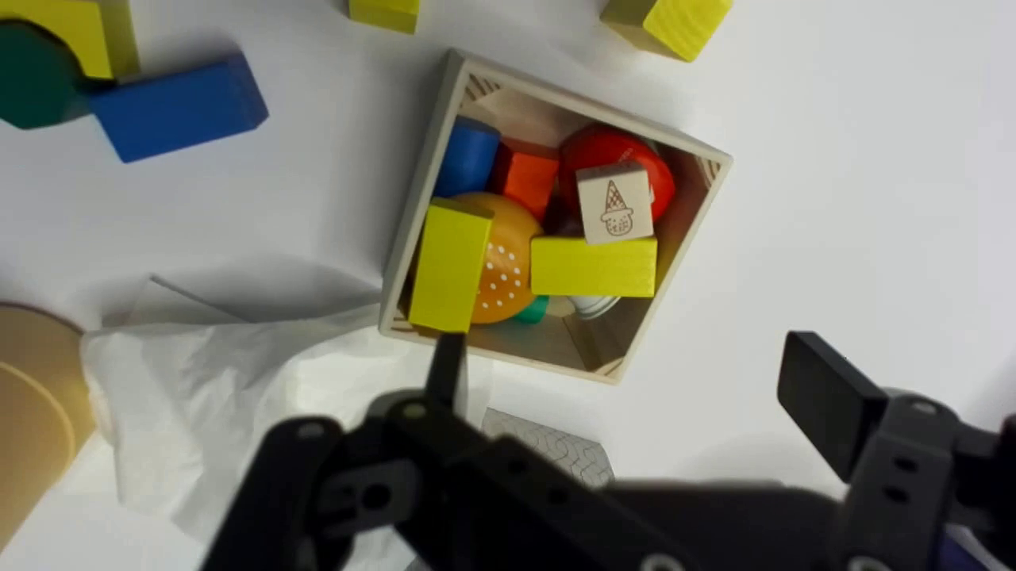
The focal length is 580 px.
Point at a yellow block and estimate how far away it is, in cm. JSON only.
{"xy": [580, 268], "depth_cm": 28.6}
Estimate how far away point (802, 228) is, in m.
0.37
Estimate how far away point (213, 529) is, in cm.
30.2
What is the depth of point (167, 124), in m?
0.26
